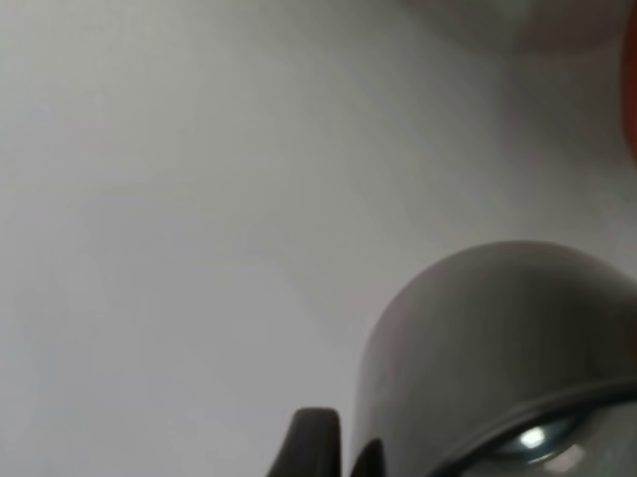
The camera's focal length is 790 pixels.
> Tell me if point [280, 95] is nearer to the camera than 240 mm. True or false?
true
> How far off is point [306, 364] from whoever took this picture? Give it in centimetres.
approx. 18.2 cm
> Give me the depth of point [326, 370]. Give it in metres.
approx. 0.182 m
